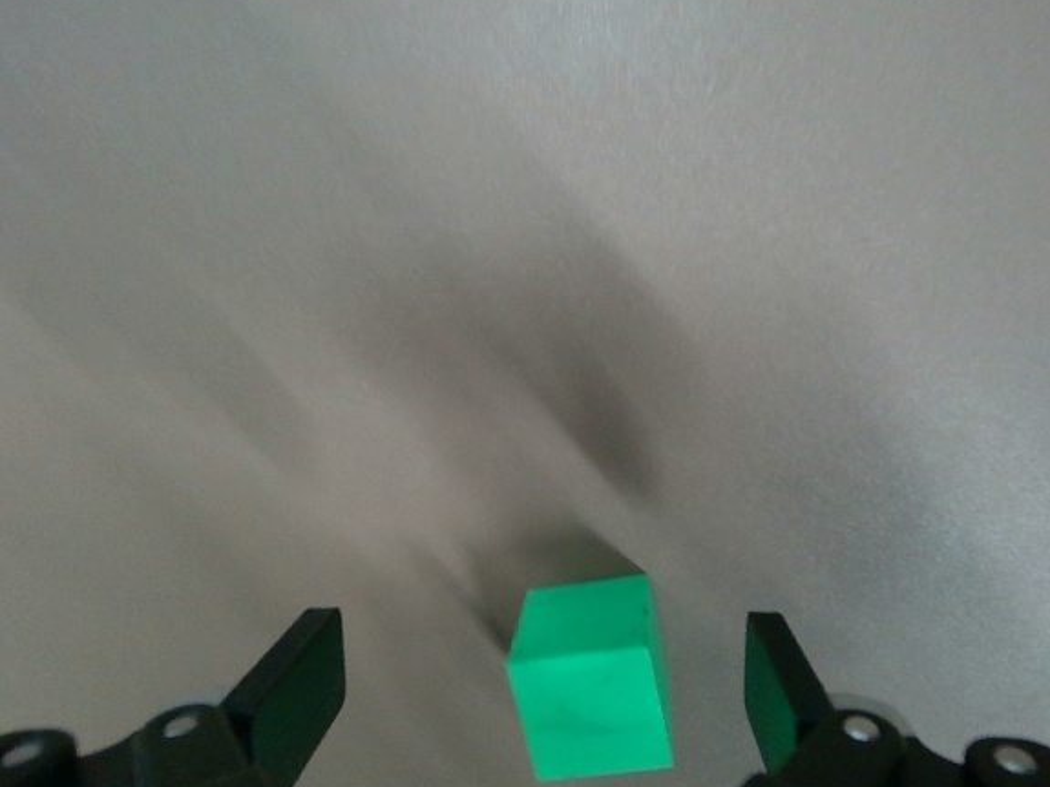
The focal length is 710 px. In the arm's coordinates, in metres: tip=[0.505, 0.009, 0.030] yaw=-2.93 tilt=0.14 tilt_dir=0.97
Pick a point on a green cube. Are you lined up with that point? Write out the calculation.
Green cube: at (587, 665)
Where the gripper would land: (545, 658)
Error right in the image: about 0.012 m
Error up in the image: about 0.008 m
Image right, in the arm's axes = (cos(yaw), sin(yaw)) = (cos(-2.93), sin(-2.93)) = (-0.978, -0.210)
Image up, in the arm's axes = (-sin(yaw), cos(yaw)) = (0.210, -0.978)
Move = error right * image right + error up * image up = 0.012 * (-0.978, -0.210) + 0.008 * (0.210, -0.978) = (-0.010, -0.010) m
New position = tip + move = (0.505, 0.009) + (-0.010, -0.010) = (0.495, -0.001) m
Length of the move = sqrt((-0.010)^2 + (-0.010)^2) = 0.014 m
Lined up (within 0.02 m)? 0.014 < 0.02, so yes
